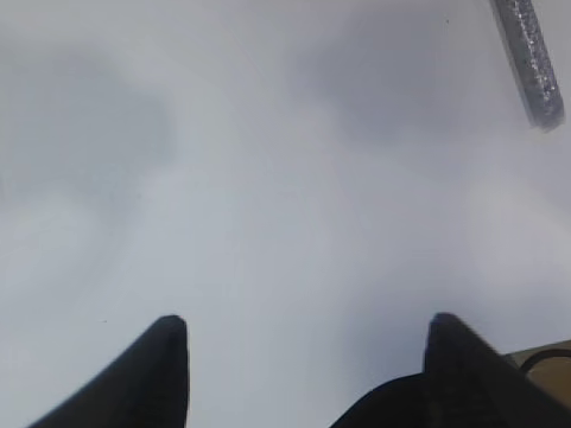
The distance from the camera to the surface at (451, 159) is 27 cm.
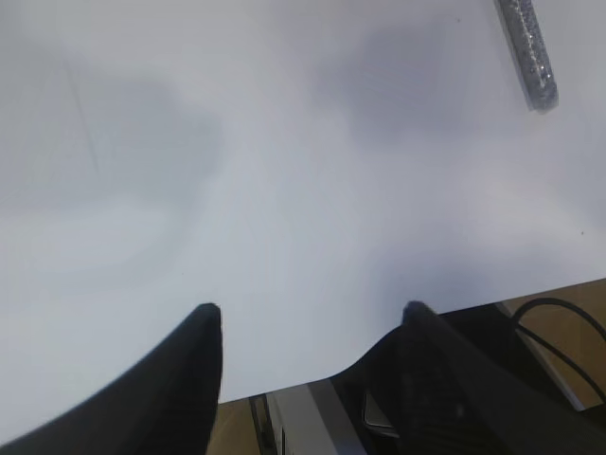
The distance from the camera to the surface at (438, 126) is 26 cm.
